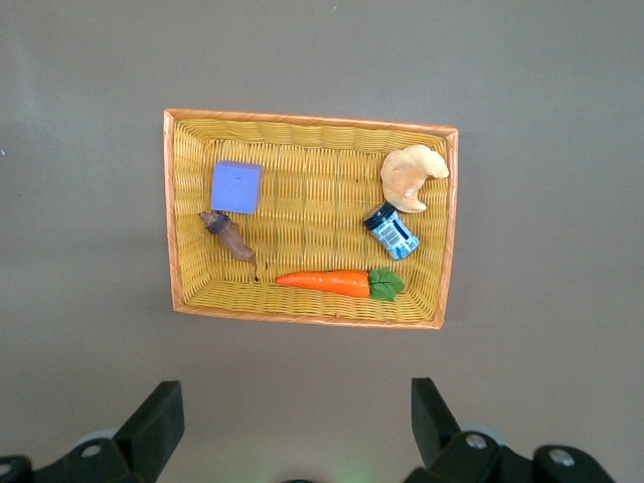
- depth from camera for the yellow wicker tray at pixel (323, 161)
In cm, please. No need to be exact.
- 57 cm
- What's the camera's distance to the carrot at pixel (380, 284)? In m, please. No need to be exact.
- 0.58 m
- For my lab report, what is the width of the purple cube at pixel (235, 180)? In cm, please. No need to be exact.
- 6 cm
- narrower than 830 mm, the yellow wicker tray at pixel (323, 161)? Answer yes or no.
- Yes
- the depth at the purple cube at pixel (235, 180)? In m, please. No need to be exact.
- 0.52 m
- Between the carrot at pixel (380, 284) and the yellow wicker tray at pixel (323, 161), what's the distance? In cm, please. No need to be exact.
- 20 cm
